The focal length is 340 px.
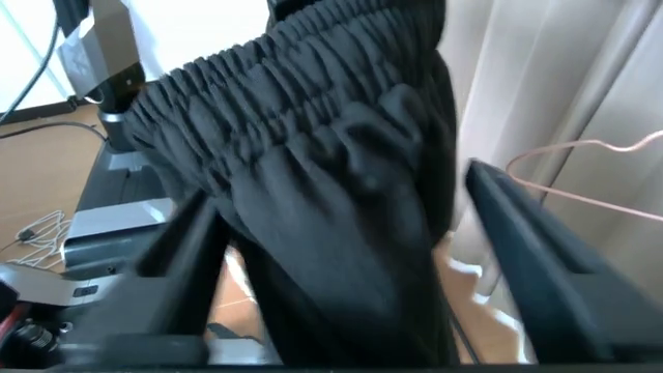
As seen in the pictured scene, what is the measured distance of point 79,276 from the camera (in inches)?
17.34

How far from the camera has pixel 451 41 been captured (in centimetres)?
112.2

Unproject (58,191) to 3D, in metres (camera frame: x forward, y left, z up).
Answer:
(1.896, 1.554, -0.023)

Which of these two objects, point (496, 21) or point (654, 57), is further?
point (496, 21)

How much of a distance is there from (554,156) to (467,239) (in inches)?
22.39

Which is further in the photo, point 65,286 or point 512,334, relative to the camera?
point 512,334

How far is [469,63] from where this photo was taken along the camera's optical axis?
107.9cm

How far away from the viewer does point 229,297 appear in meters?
1.375

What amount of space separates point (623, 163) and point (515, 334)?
31.00 inches

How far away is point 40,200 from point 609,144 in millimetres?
2481

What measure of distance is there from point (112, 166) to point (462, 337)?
1.201 m

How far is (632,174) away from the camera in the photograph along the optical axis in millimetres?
676

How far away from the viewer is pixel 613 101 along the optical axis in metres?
0.645

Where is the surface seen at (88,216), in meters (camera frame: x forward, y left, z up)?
(0.497, 0.362, -0.044)

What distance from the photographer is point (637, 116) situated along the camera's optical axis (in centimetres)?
61.8

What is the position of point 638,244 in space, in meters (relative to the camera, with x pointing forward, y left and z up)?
(0.659, -0.621, -0.114)

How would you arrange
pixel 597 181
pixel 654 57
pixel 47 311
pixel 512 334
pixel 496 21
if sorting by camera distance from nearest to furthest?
pixel 47 311, pixel 654 57, pixel 597 181, pixel 496 21, pixel 512 334

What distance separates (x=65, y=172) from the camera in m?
2.004

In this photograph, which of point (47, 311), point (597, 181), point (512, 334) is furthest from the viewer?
point (512, 334)

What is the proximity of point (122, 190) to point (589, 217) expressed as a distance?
3.293 ft

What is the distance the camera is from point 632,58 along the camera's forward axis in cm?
59.7

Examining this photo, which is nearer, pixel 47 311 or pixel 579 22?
pixel 47 311

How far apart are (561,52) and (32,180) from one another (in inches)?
101.88
